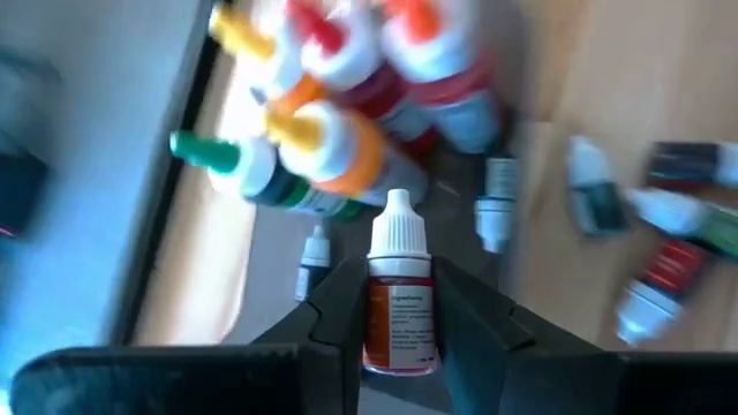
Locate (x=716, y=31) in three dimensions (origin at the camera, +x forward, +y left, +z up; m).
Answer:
(0.164, -0.153, 0.079)

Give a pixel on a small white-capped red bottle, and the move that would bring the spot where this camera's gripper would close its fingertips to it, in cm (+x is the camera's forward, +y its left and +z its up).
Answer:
(399, 302), offset (-1.8, 0.3, -0.3)

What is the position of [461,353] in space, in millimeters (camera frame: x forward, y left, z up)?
(80, -19, -31)

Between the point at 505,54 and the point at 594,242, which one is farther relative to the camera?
the point at 505,54

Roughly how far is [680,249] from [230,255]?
0.275 m

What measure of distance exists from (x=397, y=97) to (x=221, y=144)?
0.250ft

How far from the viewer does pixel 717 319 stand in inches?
6.01

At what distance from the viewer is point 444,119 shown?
15.9 centimetres

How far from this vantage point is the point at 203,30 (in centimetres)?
31.4

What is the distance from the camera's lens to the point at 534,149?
0.638 ft

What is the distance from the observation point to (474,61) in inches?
5.28

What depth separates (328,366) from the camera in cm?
5.1

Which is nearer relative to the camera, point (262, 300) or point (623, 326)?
point (623, 326)

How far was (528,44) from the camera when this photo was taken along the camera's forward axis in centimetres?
20.2

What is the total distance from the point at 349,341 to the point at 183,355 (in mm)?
37

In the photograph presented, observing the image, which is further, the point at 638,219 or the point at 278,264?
the point at 278,264

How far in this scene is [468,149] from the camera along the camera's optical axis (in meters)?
0.197

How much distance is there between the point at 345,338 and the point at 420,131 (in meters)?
0.149
